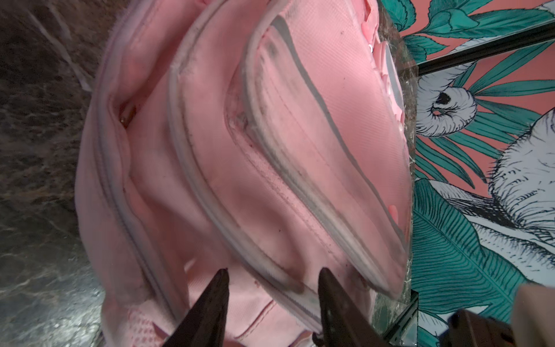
alignment offset from the tool axis to the bag seen at (243, 166): 1.2 cm to the left, then 4.7 cm up
the bag seen at (243, 166) camera range: 9.1 cm
